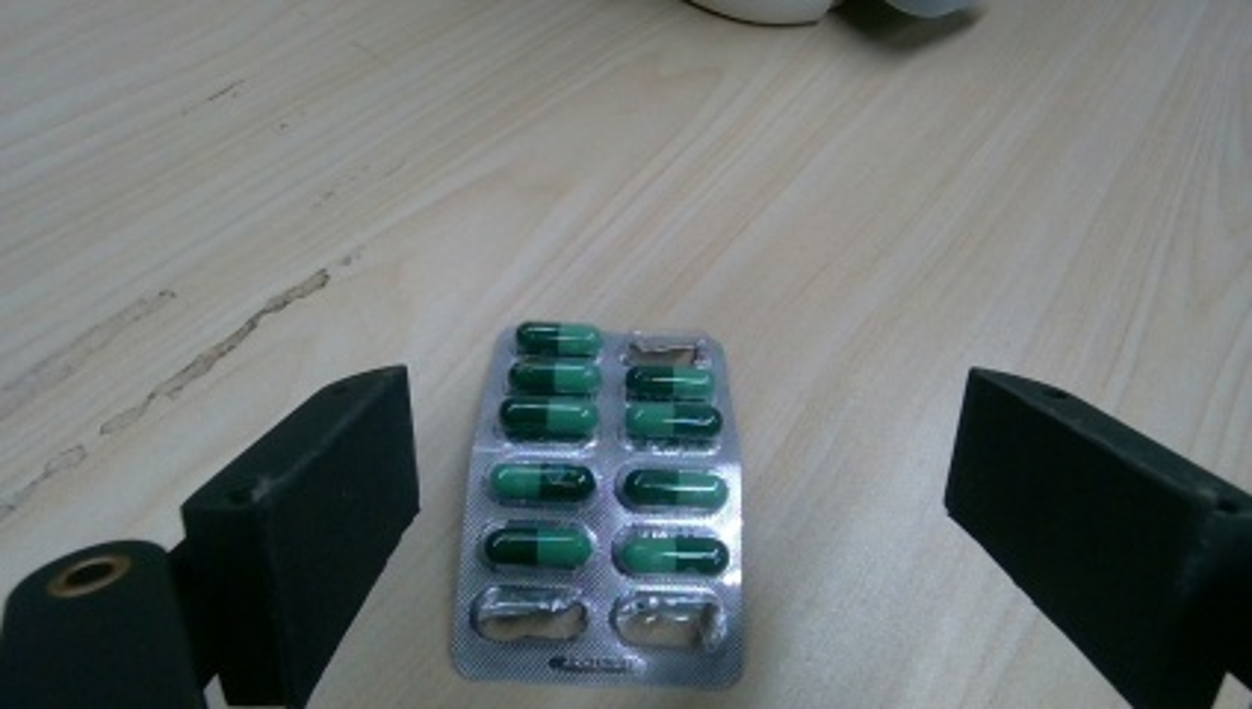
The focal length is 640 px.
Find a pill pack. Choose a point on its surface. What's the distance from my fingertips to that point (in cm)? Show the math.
Where the fingertips would meet: at (680, 397), depth ≈ 11.4 cm
Pill pack: at (600, 539), depth ≈ 13.1 cm
Forward = object depth - fingertip depth = 13.1 - 11.4 = 1.7 cm
Right of the fingertips ≈ -1.5 cm
Down from the fingertips ≈ 3.0 cm
Distance = √(forward² + right² + down²) = √(1.7² + (-1.5)² + 3.0²) = 3.8 cm
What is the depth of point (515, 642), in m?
0.126
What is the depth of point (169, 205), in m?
0.176
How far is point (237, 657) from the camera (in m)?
0.065
